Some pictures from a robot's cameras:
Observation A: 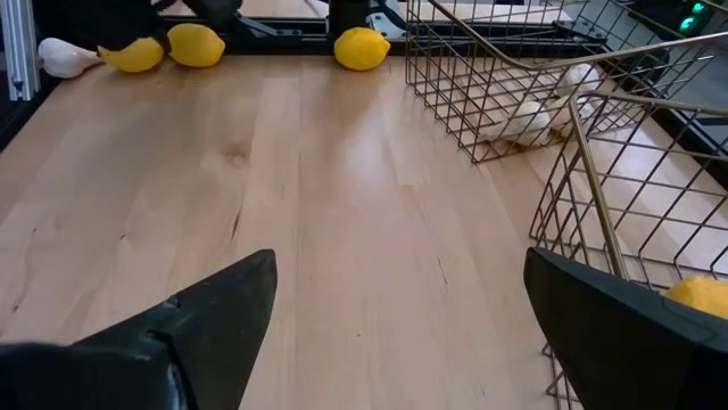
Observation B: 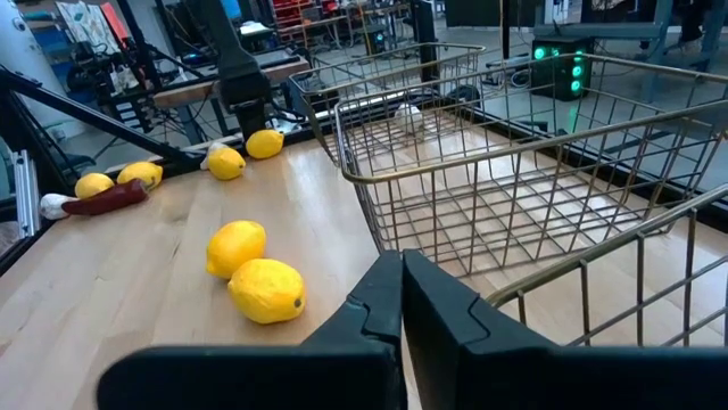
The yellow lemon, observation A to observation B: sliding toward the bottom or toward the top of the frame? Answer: toward the bottom
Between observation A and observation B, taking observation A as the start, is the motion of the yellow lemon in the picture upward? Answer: no
